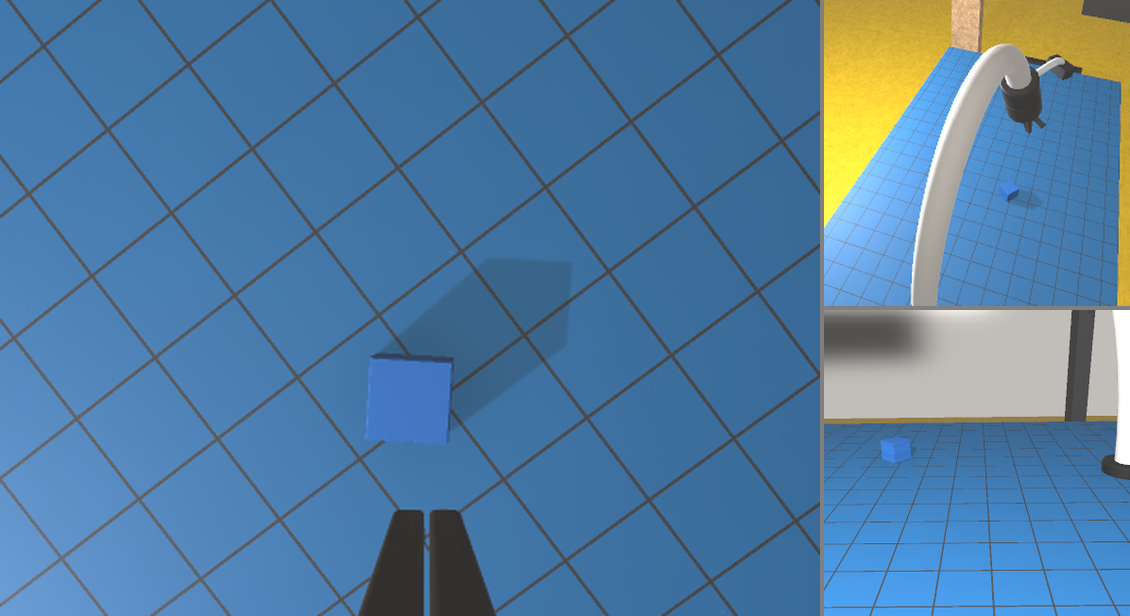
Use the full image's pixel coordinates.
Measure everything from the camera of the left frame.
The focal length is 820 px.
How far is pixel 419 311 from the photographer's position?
1.466 feet

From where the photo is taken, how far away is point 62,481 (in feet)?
1.506

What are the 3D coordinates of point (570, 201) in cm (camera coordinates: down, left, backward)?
(-5.6, -8.6, -44.2)

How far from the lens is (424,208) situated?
0.447 metres

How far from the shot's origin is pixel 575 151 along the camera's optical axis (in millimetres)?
442

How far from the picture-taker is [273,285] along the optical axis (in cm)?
45.2

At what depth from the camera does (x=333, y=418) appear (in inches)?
17.70

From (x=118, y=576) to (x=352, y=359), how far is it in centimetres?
18.0

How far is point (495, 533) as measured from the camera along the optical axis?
17.48 inches

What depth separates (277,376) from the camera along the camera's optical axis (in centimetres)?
45.2

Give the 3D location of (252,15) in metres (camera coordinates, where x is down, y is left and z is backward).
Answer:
(-0.156, 0.084, -0.453)
